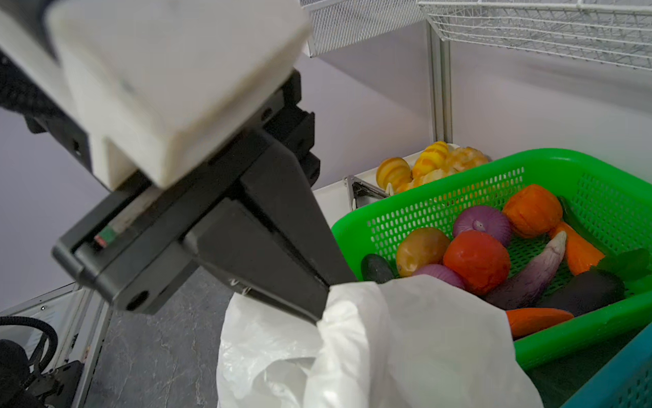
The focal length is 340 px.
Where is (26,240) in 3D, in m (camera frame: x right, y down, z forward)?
(-0.544, 0.063, 0.642)

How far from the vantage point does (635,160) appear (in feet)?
1.331

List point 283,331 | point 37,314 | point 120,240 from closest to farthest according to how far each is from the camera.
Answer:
point 120,240
point 283,331
point 37,314

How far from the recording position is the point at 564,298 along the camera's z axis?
1.141 feet

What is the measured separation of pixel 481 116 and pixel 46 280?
0.889 metres

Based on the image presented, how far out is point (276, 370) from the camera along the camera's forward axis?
124mm

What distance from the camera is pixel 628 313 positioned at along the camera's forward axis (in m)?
0.274

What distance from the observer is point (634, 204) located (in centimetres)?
39.4

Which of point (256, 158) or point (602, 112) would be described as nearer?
point (256, 158)

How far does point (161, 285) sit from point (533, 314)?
346 millimetres

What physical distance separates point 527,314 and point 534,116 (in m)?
0.329

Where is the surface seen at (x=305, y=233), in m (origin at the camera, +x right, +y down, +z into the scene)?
(-0.007, 0.010, 0.121)

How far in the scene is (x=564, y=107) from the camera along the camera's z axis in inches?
18.88

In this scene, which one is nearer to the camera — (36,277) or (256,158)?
(256,158)

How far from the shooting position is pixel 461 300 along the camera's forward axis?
15.5 cm

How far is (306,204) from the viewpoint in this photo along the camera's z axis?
0.122 metres

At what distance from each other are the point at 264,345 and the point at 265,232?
0.045 meters

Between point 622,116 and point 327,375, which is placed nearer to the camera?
point 327,375

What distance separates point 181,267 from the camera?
0.123 metres

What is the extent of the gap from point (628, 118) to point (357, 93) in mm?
424

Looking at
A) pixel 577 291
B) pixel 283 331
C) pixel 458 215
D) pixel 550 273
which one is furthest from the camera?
pixel 458 215

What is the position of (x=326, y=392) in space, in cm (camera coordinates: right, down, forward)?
(0.0, 4.3, 8.2)

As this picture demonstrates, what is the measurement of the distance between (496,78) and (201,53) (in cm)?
64.1
